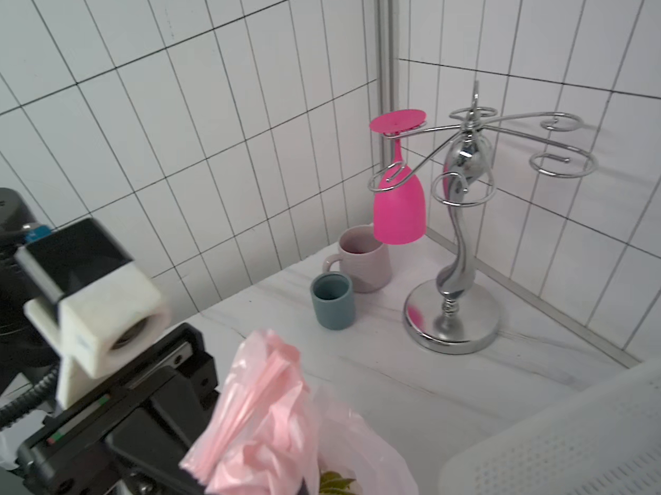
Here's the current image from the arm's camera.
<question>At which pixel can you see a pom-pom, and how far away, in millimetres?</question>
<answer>This image doesn't seem to have a pom-pom in it.</answer>
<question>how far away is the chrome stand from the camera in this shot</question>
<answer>538 mm</answer>
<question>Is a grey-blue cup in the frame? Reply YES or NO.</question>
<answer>YES</answer>
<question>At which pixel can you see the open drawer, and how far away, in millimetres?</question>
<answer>I can't find the open drawer in this picture.</answer>
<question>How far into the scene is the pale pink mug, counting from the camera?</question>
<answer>638 mm</answer>
